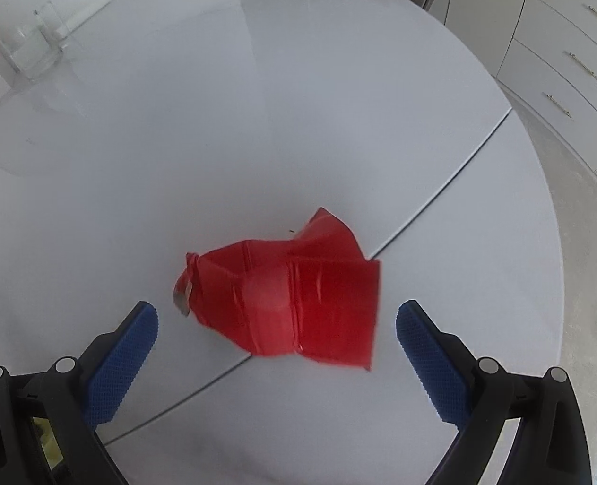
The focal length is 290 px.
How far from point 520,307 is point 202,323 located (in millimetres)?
171

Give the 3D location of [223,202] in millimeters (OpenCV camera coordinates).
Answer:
(-44, -24, 167)

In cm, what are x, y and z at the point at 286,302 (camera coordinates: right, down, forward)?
(-0.5, 2.4, 11.3)

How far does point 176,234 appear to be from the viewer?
0.162m

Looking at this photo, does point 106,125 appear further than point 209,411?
Yes

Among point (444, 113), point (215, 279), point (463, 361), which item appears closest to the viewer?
point (463, 361)

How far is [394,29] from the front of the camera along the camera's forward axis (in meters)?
0.229

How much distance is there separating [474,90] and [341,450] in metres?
0.275

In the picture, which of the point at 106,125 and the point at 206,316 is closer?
the point at 206,316

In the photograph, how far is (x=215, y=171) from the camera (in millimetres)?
176

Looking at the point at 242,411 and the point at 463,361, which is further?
the point at 242,411

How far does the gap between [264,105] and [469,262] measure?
0.171m

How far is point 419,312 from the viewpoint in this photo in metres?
0.099

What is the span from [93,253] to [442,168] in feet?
0.779

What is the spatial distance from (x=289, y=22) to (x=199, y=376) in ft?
1.046

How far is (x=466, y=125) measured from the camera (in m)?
0.179

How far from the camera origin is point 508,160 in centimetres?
16.6

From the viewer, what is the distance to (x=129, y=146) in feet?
0.630

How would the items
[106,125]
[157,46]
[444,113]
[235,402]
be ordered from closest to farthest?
[235,402]
[444,113]
[106,125]
[157,46]

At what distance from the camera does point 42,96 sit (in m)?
0.256

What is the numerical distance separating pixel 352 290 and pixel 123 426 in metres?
0.150

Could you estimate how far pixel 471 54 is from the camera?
0.213 metres

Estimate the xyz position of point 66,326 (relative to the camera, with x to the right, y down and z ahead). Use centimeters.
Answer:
(-15.3, 6.0, 14.3)
